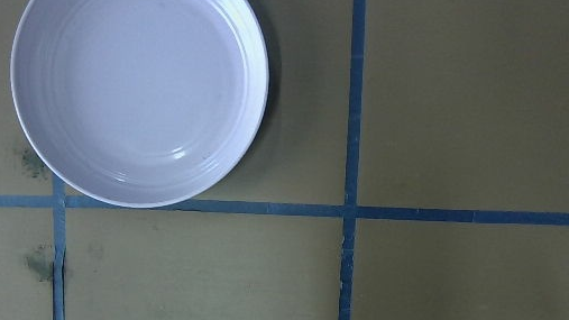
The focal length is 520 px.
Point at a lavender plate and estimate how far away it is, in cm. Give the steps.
Position in the image: (141, 71)
Edges: (10, 75), (268, 75)
Apparent size = 268 − 10 = 258 px
True size ≈ 19.9 cm
Depth = focal length × true size / apparent size = 520 × 19.9 / 258 = 40.1 cm
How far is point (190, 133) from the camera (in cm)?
41.7
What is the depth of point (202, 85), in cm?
41.3
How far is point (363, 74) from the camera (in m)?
0.406
